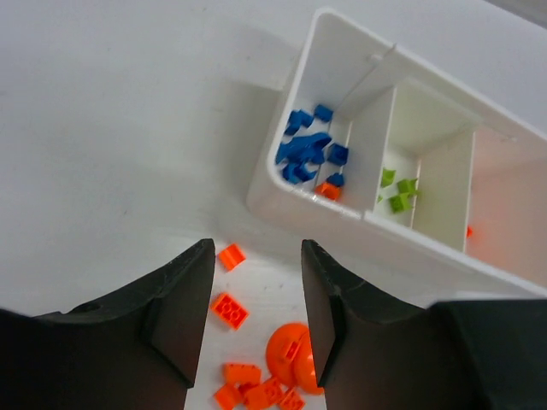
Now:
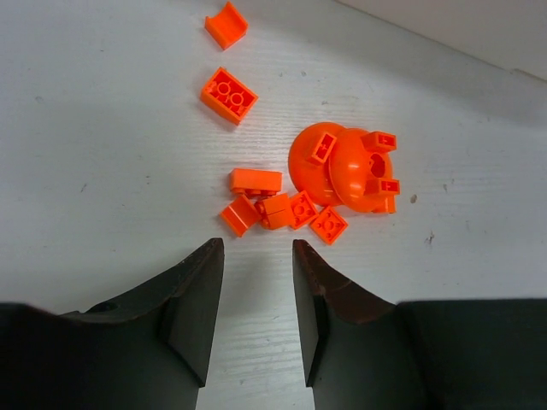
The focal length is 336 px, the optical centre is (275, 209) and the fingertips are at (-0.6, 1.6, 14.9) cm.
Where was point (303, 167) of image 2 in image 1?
[276, 361]
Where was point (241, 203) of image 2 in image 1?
[231, 389]
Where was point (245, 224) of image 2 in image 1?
[232, 404]
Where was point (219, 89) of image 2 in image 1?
[224, 307]
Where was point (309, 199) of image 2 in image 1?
[278, 382]
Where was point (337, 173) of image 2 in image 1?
[299, 369]
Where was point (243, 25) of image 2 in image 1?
[243, 257]
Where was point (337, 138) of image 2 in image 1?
[300, 343]
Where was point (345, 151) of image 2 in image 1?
[305, 349]
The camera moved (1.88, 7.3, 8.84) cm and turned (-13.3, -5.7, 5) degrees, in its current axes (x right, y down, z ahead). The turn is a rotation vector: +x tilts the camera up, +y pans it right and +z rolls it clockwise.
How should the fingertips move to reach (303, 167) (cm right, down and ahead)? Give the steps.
Same point in image 1: (276, 361)
Lens distortion: small
Corrected for the turn = (276, 361) rotated by (13.3, 5.7, -5) degrees = (318, 273)
Parallax in y = 273 − 167 = 106 px
Pixels from centre = 273 − 209 = 64 px
Depth = (focal length × move down − pixels from centre × move ahead) ÷ parallax = (336 × 7.3 − 64 × 8.84) ÷ 106 = (2452.8 − 565.76) ÷ 106 = 1887.04 ÷ 106 = 17.8 cm
Right of the camera = (x − centre x) × depth ÷ focal length = (303 − 275) × 17.8 ÷ 336 = 1.5 cm
Down from the camera = (y − centre y) × depth ÷ focal length = (167 − 209) × 17.8 ÷ 336 = -2.2 cm
Offset = (right, down, depth) − fingertips = (1.5, -2.2, 17.8) − (-0.6, 1.6, 14.9) = (2.1, -3.8, 2.9) cm
Between the fingers? no
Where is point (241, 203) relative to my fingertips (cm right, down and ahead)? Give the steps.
Same point in image 1: (231, 389)
Lens distortion: small
Corrected for the turn = (231, 389) rotated by (13.3, 5.7, -5) degrees = (278, 299)
Parallax in y = 299 − 203 = 96 px
Pixels from centre = 299 − 209 = 90 px
Depth = (focal length × move down − pixels from centre × move ahead) ÷ parallax = (336 × 7.3 − 90 × 8.84) ÷ 96 = (2452.8 − 795.6) ÷ 96 = 1657.2 ÷ 96 = 17.3 cm
Right of the camera = (x − centre x) × depth ÷ focal length = (241 − 275) × 17.3 ÷ 336 = -1.8 cm
Down from the camera = (y − centre y) × depth ÷ focal length = (203 − 209) × 17.3 ÷ 336 = -0.3 cm
Offset = (right, down, depth) − fingertips = (-1.8, -0.3, 17.3) − (-0.6, 1.6, 14.9) = (-1.2, -1.9, 2.4) cm
Between the fingers? no
